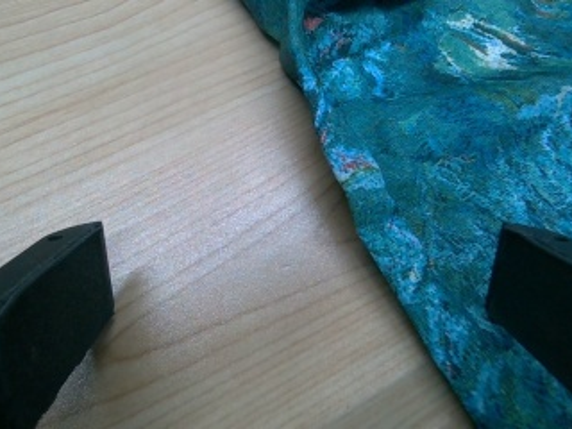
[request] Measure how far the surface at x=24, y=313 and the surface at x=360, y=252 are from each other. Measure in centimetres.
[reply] 7.7
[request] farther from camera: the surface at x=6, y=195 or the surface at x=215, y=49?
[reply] surface at x=215, y=49
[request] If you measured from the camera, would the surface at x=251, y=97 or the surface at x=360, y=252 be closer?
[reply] surface at x=360, y=252
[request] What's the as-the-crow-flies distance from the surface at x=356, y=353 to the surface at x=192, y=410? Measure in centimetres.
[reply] 4.0
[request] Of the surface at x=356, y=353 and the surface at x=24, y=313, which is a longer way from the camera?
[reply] surface at x=356, y=353
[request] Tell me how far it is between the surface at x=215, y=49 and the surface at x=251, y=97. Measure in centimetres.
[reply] 2.6
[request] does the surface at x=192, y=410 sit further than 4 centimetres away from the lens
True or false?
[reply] True
